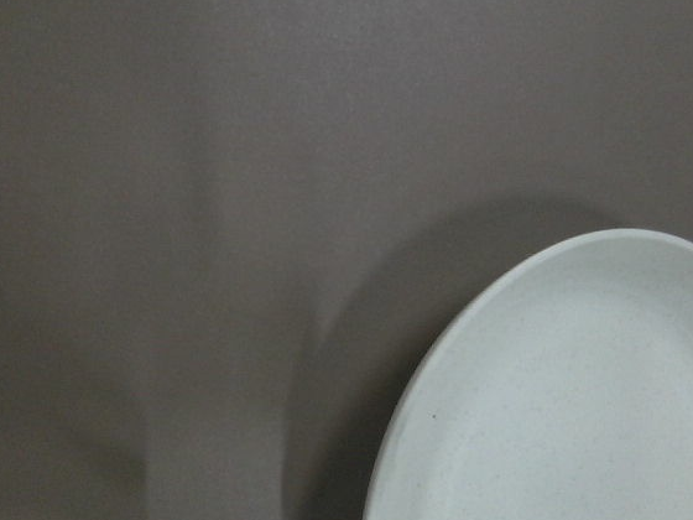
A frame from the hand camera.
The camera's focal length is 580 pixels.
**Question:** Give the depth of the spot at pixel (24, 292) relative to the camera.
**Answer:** 15.6 centimeters

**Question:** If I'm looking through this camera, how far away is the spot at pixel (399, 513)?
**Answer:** 18.3 centimeters

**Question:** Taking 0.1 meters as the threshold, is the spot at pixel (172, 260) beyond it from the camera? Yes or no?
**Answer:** yes

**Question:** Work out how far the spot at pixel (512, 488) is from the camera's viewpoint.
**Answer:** 21.0 centimeters

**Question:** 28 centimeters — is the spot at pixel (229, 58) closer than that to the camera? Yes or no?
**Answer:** yes

